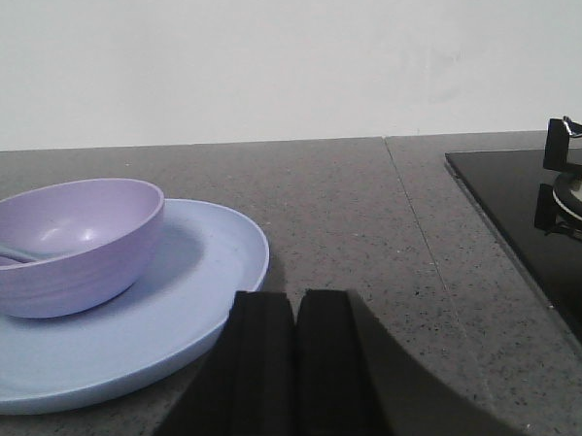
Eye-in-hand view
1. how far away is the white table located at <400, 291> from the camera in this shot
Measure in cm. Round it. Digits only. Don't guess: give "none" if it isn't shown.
none
